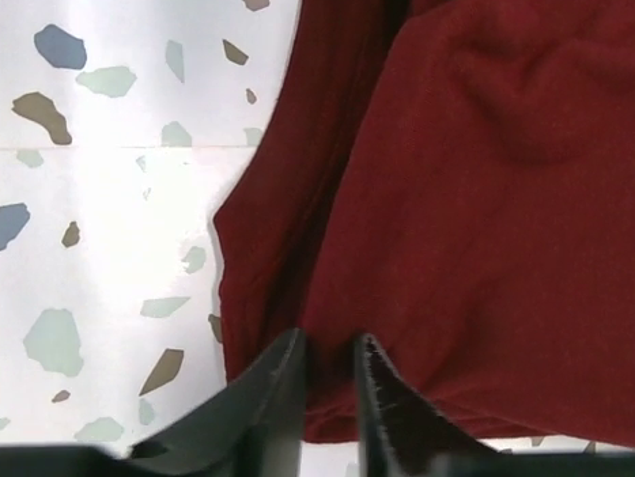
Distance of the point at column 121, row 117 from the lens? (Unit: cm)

17.4 centimeters

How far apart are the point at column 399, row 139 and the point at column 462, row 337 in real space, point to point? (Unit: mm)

71 millimeters

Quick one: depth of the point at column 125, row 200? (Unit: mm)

174 millimeters

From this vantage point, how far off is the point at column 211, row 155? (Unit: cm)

17.9 centimeters

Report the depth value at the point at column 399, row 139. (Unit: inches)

5.3 inches

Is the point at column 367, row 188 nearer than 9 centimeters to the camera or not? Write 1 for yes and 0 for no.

0

